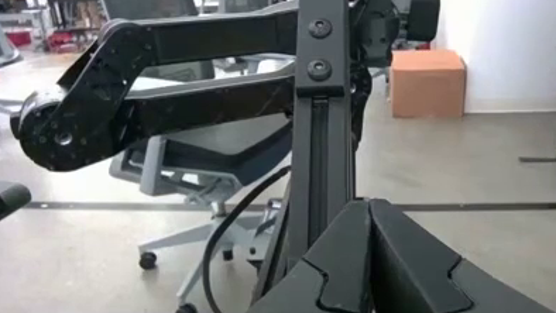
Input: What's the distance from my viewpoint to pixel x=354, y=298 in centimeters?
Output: 6.2 centimetres.
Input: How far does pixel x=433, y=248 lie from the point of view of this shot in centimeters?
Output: 7.5 centimetres.
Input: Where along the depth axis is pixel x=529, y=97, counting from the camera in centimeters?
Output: 296.8 centimetres.
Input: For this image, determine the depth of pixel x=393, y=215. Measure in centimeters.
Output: 9.1 centimetres.
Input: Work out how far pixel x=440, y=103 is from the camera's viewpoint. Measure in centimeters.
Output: 309.1 centimetres.
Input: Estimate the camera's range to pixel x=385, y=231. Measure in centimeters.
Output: 8.4 centimetres.
